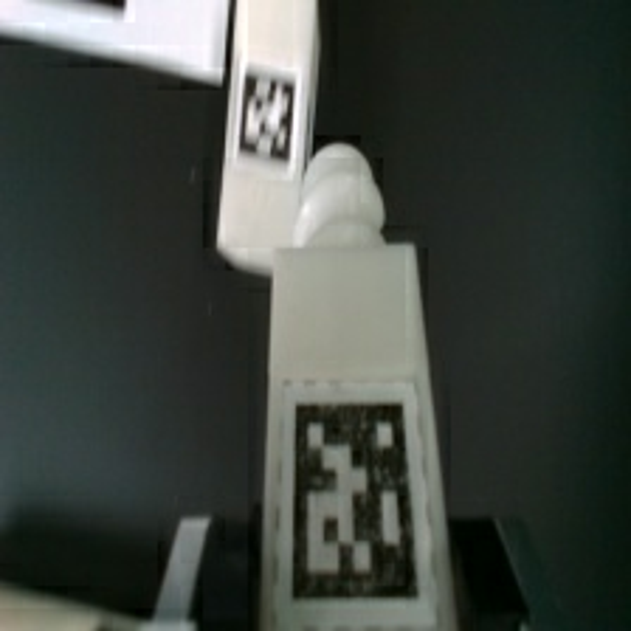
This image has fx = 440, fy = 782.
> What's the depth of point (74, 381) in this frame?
8 inches.
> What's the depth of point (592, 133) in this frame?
8 inches.
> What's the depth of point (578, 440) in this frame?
7 inches.
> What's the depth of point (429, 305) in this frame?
8 inches.
